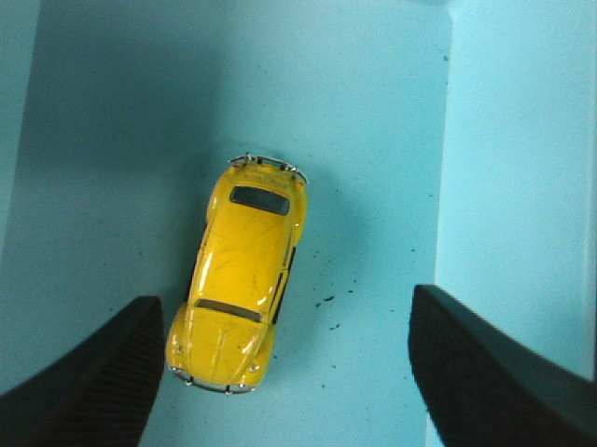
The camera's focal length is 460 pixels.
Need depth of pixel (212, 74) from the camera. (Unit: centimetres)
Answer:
Pixel (212, 74) sits about 24.5 centimetres away.
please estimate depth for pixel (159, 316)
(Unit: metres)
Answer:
0.107 metres, roughly.
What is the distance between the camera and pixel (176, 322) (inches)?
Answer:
7.9 inches from the camera.
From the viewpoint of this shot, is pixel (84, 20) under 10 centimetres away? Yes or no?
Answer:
no
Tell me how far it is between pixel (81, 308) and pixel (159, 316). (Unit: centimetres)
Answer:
roughly 14.4 centimetres
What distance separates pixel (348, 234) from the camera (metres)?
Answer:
It's about 0.244 metres away.
